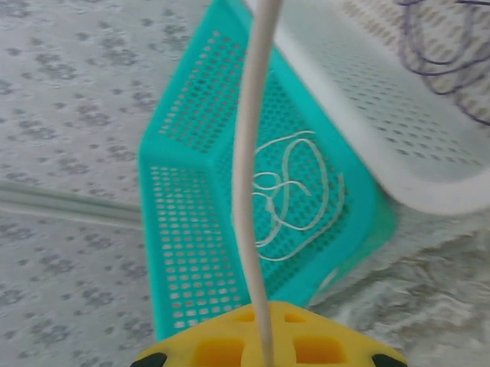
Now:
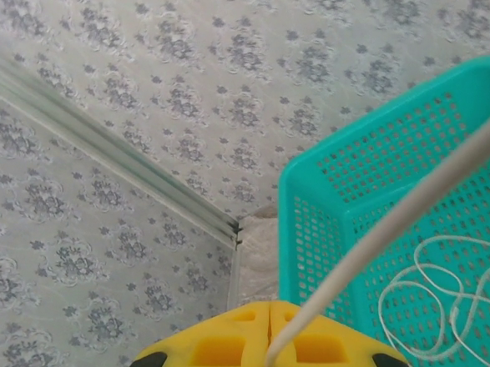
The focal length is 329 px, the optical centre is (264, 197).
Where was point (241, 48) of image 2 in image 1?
[50, 64]
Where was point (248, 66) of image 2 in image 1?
[66, 76]
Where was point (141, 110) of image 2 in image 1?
[8, 151]
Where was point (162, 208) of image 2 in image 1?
[78, 225]
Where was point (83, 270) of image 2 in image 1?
[13, 300]
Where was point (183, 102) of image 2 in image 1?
[36, 129]
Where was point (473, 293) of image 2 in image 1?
[285, 180]
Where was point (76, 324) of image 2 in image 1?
[20, 342]
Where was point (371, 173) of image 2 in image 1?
[205, 120]
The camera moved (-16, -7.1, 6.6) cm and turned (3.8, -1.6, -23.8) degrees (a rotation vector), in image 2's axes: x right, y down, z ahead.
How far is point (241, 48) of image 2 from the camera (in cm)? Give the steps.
Same point in image 1: (50, 64)
Lens distortion: small
With the camera's turn undone = (50, 64) rotated by (-3.8, 1.6, 23.8) degrees = (133, 21)
Parallax in x = 133 - 241 = -108 px
Pixels from centre = 133 - 264 = -131 px
Depth = (focal length * move right - pixels from centre * move ahead) / parallax = (329 * (-16) - (-131) * 6.6) / (-108) = (-5264 - (-864.6)) / (-108) = -4399.4 / (-108) = 40.7 cm
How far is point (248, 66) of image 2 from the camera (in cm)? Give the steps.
Same point in image 1: (66, 76)
Lens distortion: small
With the camera's turn undone = (66, 76) rotated by (-3.8, 1.6, 23.8) degrees = (142, 37)
Parallax in x = 142 - 248 = -106 px
Pixels from centre = 142 - 264 = -122 px
Depth = (focal length * move right - pixels from centre * move ahead) / parallax = (329 * (-16) - (-122) * 6.6) / (-106) = (-5264 - (-805.2)) / (-106) = -4458.8 / (-106) = 42.1 cm
